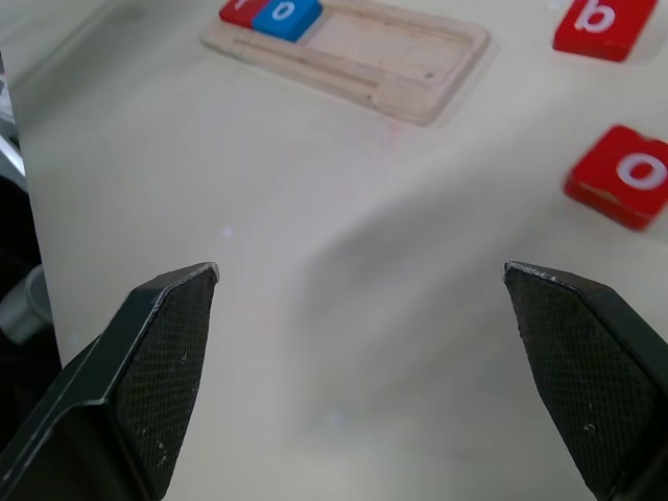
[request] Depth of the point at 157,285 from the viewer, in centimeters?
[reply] About 7.7 centimeters.
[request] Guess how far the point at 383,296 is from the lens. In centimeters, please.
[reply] Approximately 15.3 centimeters.
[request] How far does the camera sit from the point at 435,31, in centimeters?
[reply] 19.7 centimeters from the camera.
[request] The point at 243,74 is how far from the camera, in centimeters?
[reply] 23.7 centimeters.
